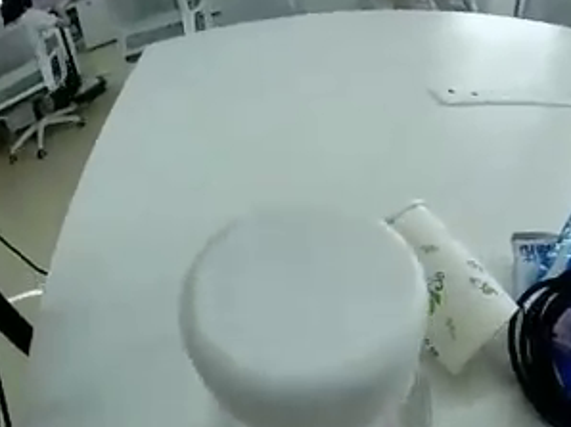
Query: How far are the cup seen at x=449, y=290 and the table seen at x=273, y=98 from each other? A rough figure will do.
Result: 398 mm
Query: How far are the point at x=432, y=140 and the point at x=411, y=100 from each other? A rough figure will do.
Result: 105 mm
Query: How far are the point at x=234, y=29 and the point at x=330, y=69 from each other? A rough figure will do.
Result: 423 mm
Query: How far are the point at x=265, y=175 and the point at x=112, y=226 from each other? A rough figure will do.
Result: 152 mm
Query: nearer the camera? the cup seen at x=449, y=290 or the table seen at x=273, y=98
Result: the cup
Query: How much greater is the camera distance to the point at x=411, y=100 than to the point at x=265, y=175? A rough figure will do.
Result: 104 mm
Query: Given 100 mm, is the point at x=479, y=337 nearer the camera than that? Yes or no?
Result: no
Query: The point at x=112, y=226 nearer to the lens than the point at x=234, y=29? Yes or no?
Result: yes
